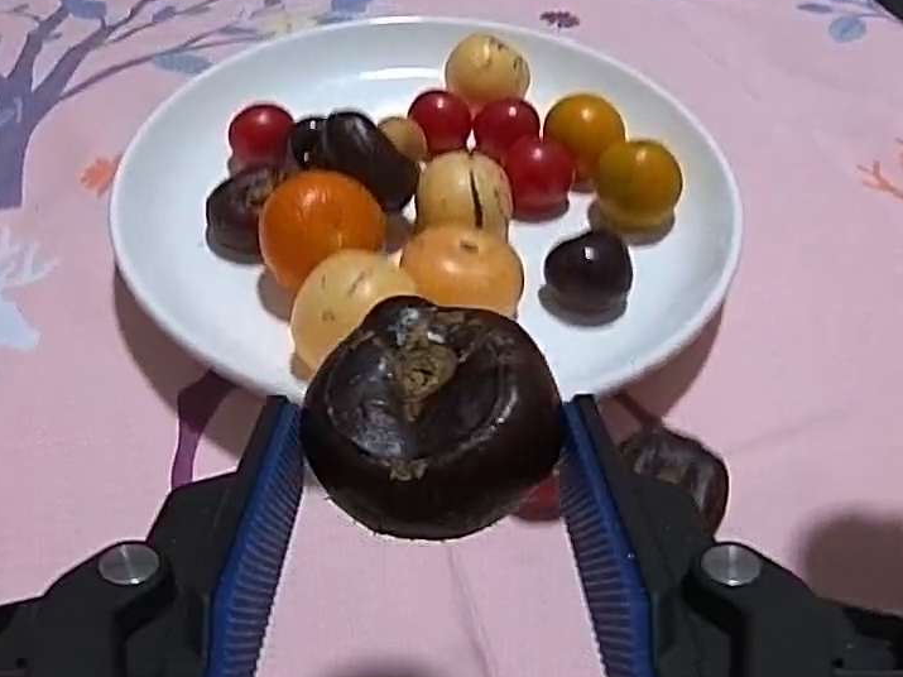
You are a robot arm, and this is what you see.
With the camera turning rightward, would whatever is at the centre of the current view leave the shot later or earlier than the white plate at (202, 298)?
later

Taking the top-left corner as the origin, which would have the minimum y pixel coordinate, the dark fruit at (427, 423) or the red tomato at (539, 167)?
the red tomato

